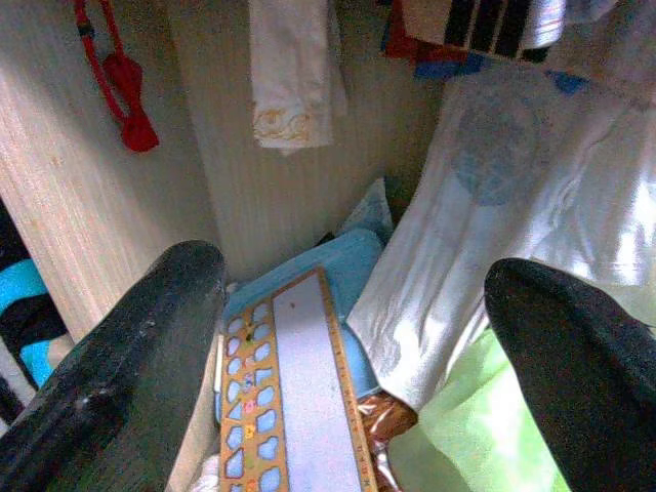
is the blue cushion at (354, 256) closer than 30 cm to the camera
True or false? false
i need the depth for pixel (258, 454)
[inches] approximately 19 in
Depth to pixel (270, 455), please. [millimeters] approximately 483 mm
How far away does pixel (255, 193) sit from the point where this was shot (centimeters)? approximately 68 cm
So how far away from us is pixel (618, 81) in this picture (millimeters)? approximately 249 mm
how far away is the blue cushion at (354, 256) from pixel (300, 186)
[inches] approximately 6 in
